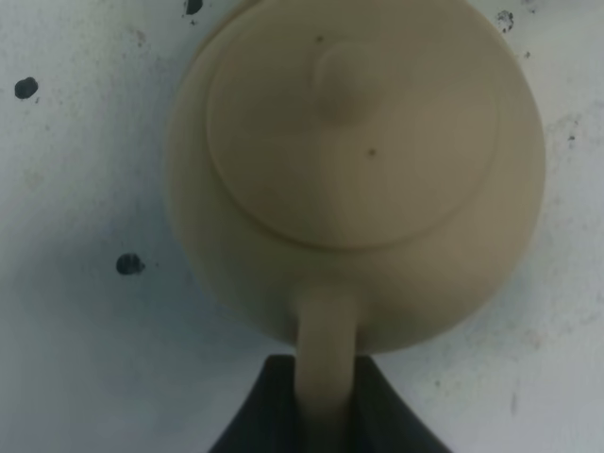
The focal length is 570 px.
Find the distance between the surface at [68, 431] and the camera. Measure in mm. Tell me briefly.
Maybe 158 millimeters.

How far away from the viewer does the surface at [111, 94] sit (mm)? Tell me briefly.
Roughly 163 millimeters from the viewpoint.

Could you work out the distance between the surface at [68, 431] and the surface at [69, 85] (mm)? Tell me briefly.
Around 96 millimeters, point to point.

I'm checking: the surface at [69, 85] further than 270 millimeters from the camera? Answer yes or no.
No.

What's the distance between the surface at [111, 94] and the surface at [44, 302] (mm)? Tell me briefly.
approx 61 millimeters

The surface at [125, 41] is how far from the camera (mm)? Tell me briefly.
163 millimeters.

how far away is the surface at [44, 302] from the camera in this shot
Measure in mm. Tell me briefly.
Maybe 161 millimeters.

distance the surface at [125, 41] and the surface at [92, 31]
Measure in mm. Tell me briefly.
Just about 10 millimeters.

